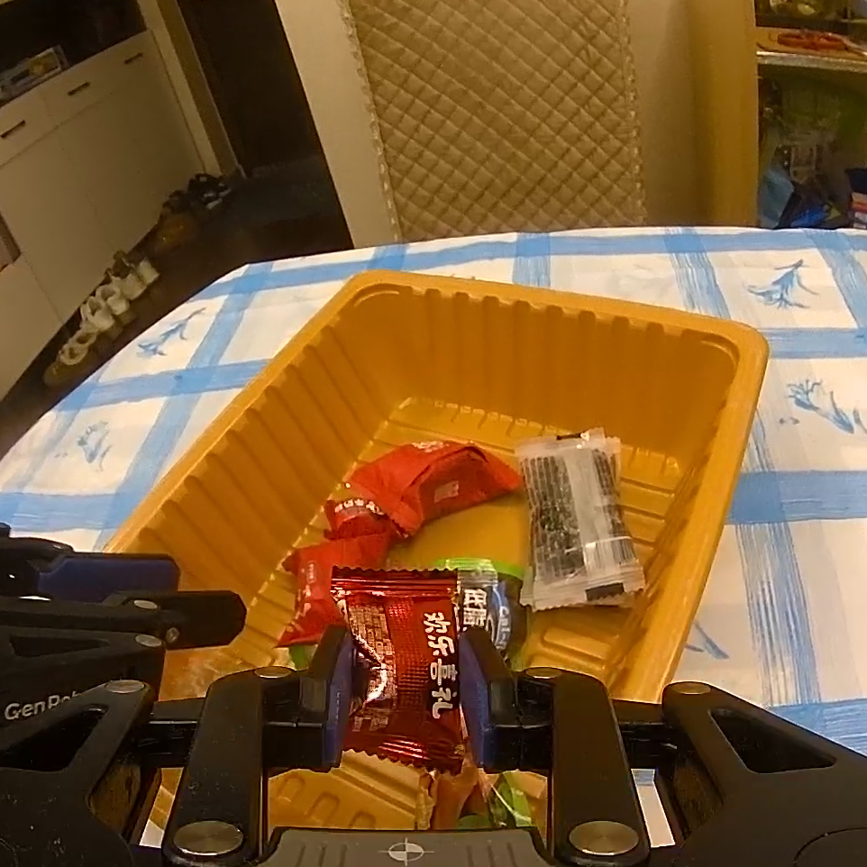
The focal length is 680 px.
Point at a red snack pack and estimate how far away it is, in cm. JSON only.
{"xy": [398, 613], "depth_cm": 14.7}
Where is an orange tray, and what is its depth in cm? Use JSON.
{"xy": [404, 356], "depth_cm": 35.9}
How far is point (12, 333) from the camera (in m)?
1.894
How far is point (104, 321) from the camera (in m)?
2.103
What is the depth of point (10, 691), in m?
0.117
